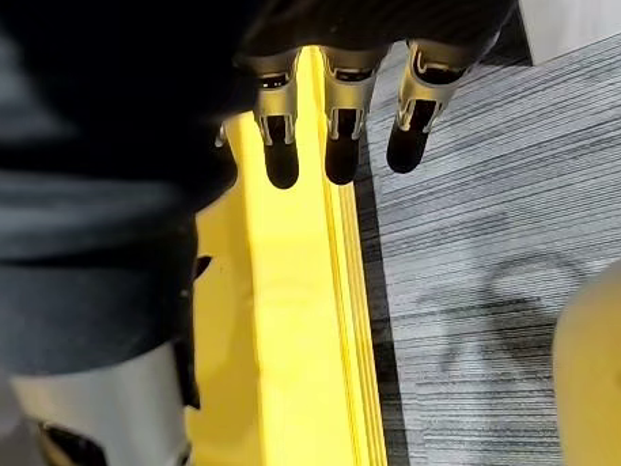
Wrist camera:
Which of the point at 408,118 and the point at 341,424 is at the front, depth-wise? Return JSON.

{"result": "point at 408,118"}

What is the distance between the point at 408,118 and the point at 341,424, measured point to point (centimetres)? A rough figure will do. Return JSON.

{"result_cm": 40}

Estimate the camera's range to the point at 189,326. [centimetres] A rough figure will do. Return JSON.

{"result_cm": 8}

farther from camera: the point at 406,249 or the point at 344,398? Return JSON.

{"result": "point at 406,249"}

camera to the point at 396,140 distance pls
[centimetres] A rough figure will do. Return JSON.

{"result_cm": 16}

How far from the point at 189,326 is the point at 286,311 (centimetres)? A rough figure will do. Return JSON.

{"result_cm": 43}

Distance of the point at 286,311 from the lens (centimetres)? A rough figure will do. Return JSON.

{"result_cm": 51}

